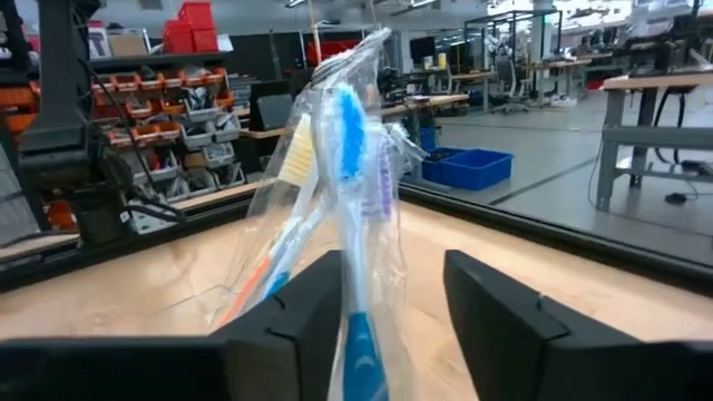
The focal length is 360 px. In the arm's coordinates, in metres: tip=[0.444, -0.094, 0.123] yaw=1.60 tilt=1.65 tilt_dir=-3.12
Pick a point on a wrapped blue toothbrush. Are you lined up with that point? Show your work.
Wrapped blue toothbrush: at (355, 223)
Going straight down, the gripper lands at: (392, 262)
Offset right in the image: about -0.009 m
Offset up in the image: about 0.000 m
Image right, in the arm's axes = (cos(yaw), sin(yaw)) = (cos(1.60), sin(1.60)) = (-0.029, 1.000)
Image up, in the arm's axes = (-sin(yaw), cos(yaw)) = (-1.000, -0.029)
Move = offset right * image right + offset up * image up = -0.009 * (-0.029, 1.000) + 0.000 * (-1.000, -0.029) = (0.000, -0.009) m
Target = tip + move = (0.444, -0.094) + (0.000, -0.009) = (0.444, -0.103) m
Length of the move = sqrt(0.000^2 + (-0.009)^2) = 0.009 m
Lined up (within 0.02 m)? 0.009 < 0.02, so yes
